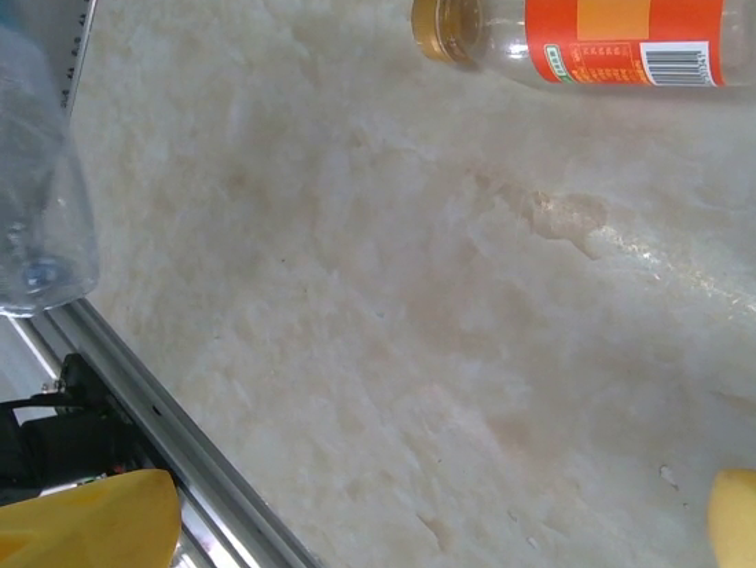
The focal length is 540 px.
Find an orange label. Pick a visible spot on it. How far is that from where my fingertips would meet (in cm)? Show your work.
Where the fingertips would meet: at (443, 497), depth: about 9.3 cm
Orange label: at (609, 19), depth: about 20.0 cm
Ahead = object depth - fingertip depth = 20.0 - 9.3 = 10.7 cm
Right of the fingertips: about 6.3 cm
Down from the fingertips: about -13.7 cm
Total distance = sqrt(ahead^2 + right^2 + down^2) = sqrt(10.7^2 + 6.3^2 + (-13.7)^2) = 18.5 cm
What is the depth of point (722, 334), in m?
0.233
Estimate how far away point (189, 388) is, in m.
0.439
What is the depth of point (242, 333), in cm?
40.1
